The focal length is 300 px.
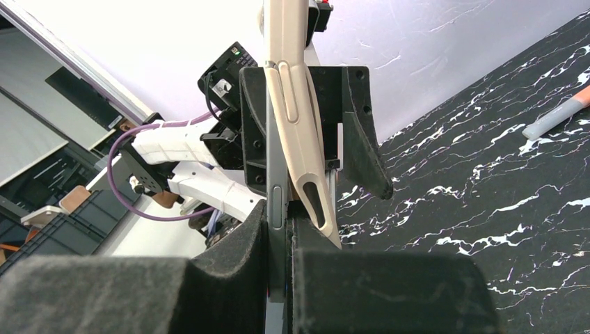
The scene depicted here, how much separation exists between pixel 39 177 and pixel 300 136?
3.156 m

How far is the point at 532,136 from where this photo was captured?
437mm

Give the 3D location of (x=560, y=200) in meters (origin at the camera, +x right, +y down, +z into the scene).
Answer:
(0.316, 0.036, 0.356)

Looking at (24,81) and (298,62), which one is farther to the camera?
(24,81)

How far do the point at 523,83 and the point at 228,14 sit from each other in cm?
58.6

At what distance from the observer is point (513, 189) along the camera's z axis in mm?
408

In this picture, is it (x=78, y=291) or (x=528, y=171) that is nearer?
(x=78, y=291)

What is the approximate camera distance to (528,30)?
0.605m

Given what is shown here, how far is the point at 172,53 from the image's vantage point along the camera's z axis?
2.249 ft

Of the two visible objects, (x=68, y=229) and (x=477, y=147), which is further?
(x=68, y=229)

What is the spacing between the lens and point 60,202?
6.736 ft

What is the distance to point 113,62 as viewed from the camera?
711 millimetres

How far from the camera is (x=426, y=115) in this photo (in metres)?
0.685

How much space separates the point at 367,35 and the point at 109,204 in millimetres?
2351

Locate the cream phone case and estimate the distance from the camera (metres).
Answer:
[295,90], 0.094 metres

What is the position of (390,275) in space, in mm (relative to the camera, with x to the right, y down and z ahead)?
(10, 11, 32)

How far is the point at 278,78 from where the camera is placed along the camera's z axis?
0.091 meters

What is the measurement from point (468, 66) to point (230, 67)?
0.579 metres
